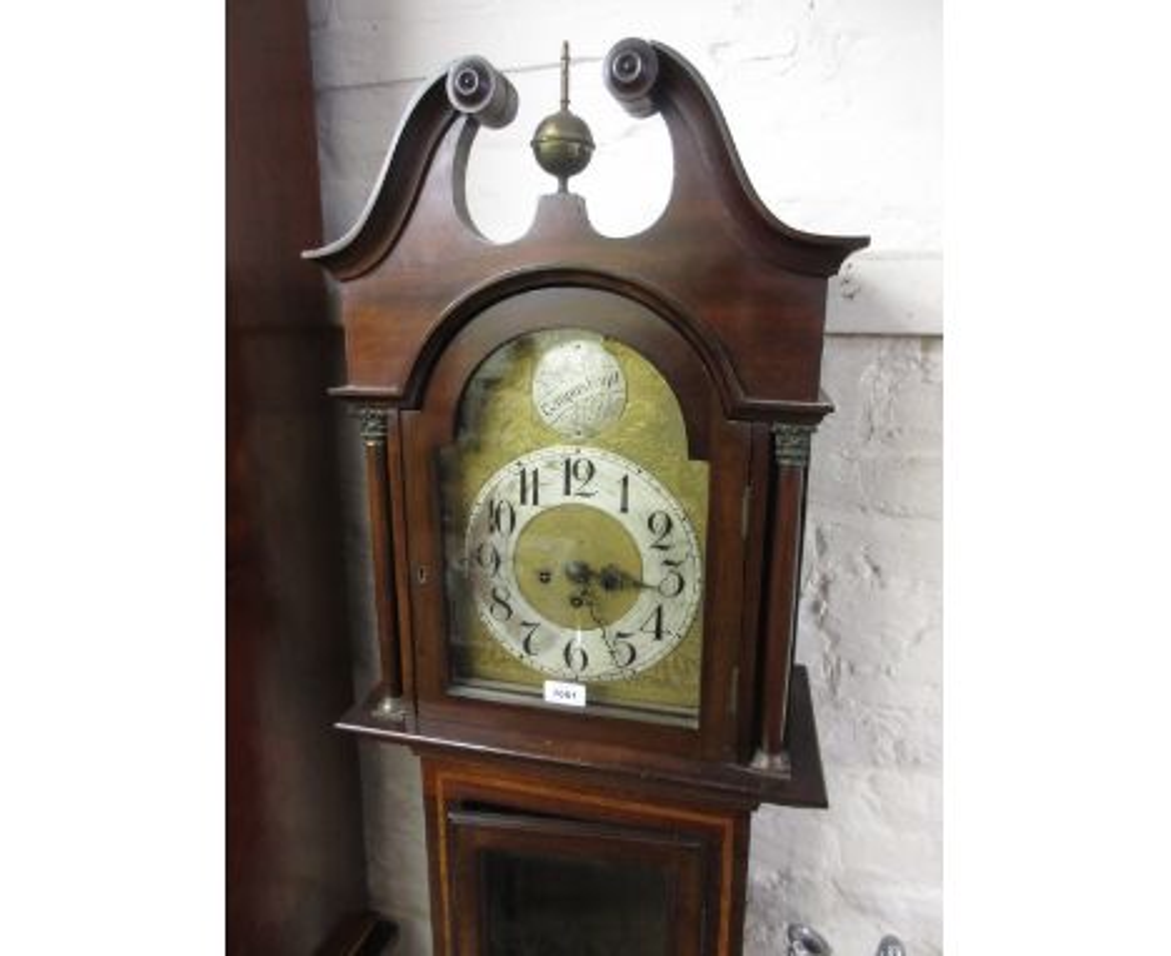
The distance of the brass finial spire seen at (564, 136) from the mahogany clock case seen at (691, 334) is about 20.8 centimeters.
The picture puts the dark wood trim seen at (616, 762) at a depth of 86.0 centimeters.
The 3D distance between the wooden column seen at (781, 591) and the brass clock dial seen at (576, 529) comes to 20.6 centimeters.
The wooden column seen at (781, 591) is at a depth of 78.9 centimeters.
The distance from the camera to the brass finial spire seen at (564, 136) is 75.5 centimeters.
